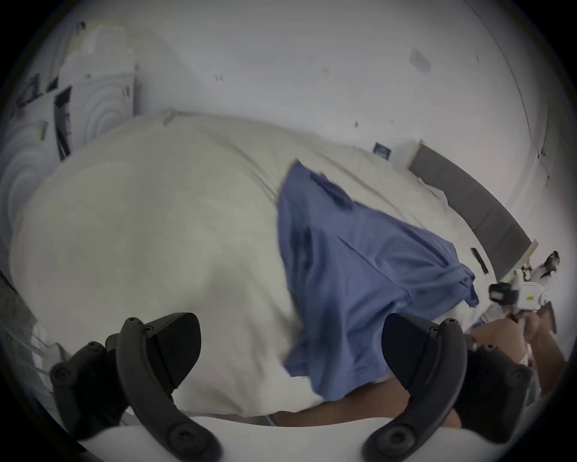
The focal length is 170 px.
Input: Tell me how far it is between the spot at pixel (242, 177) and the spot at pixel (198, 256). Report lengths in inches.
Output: 8.8 in
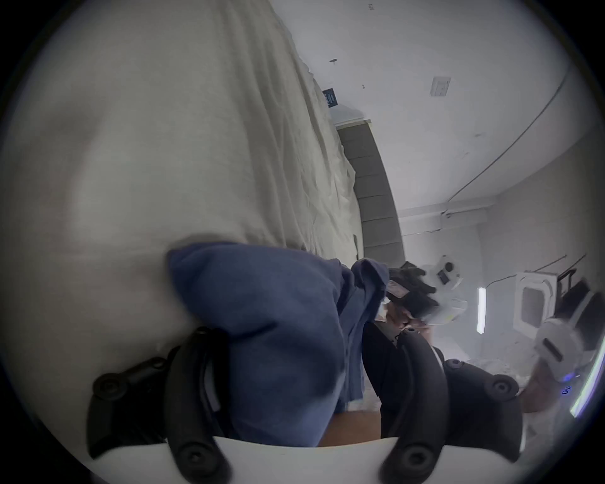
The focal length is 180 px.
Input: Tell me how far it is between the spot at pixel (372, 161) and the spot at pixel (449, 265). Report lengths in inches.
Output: 44.4 in
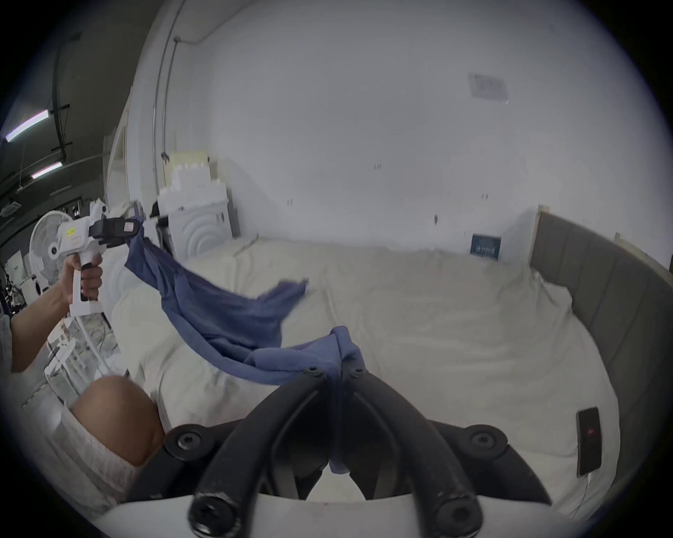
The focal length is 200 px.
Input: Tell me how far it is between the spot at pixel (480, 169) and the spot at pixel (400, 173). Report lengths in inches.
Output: 17.7 in
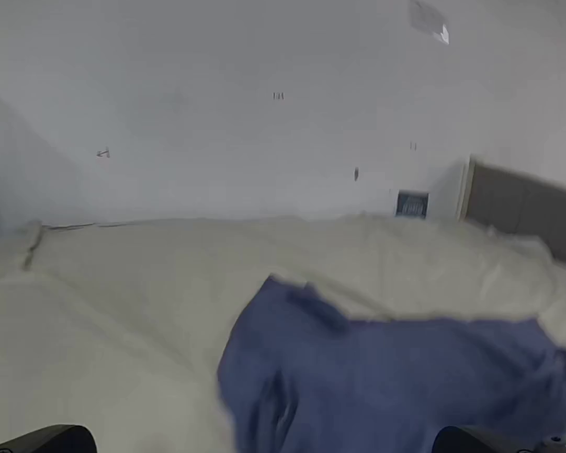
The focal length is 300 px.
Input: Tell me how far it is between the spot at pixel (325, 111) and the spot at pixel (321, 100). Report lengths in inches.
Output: 1.9 in
